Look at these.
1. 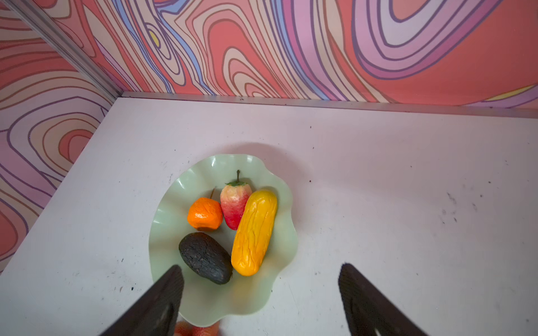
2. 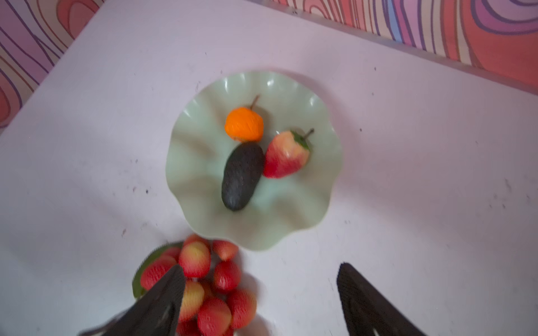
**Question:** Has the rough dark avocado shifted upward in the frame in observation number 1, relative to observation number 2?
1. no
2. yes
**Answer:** 1

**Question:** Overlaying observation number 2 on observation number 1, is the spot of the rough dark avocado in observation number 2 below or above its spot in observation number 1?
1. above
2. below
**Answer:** 1

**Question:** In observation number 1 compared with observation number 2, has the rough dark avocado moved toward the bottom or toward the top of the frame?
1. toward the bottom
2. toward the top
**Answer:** 1

